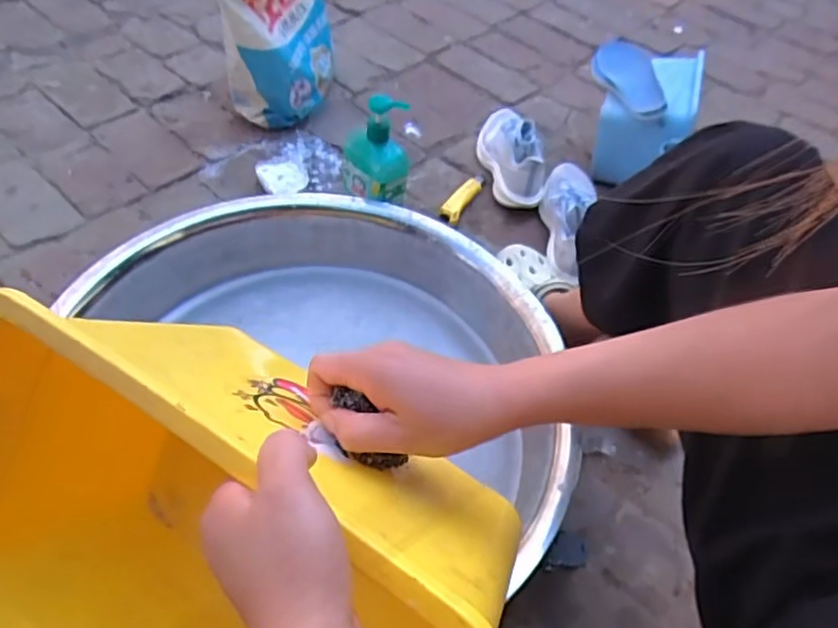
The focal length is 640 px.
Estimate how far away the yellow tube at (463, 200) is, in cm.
114.6
